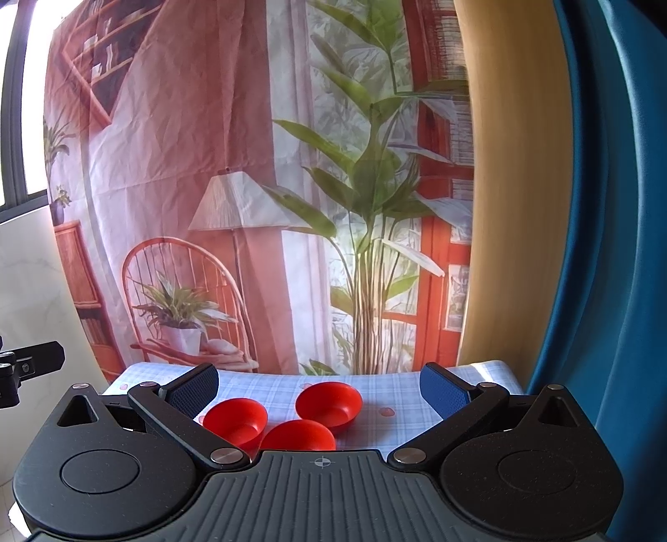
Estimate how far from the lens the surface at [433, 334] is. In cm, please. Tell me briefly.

Depth: 66.1 cm.

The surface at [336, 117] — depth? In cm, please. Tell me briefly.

About 53.2 cm.

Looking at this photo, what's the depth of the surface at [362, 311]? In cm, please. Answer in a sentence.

It's roughly 68.2 cm from the lens.

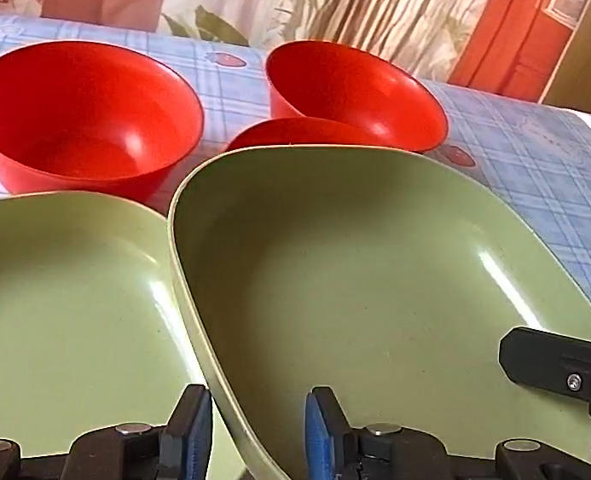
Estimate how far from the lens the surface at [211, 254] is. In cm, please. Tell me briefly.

Depth: 18.9 cm.

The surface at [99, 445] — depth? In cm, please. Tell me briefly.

About 9.2 cm.

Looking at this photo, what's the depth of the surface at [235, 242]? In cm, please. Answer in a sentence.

It's roughly 19.7 cm from the lens.

